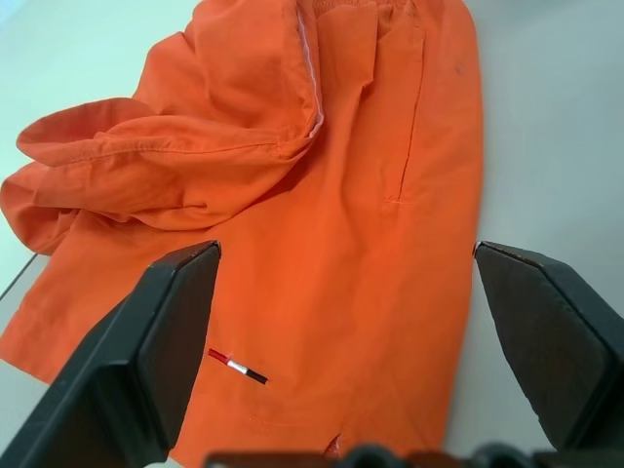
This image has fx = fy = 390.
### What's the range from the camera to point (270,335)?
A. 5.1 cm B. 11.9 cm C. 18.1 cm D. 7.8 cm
C. 18.1 cm

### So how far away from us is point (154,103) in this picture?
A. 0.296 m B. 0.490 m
A. 0.296 m

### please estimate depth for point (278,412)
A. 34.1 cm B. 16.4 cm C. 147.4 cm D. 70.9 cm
B. 16.4 cm

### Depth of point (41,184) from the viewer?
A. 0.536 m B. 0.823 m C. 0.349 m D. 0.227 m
D. 0.227 m

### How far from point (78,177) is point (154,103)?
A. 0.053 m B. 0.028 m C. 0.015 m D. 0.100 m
D. 0.100 m

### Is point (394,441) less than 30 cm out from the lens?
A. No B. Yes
B. Yes

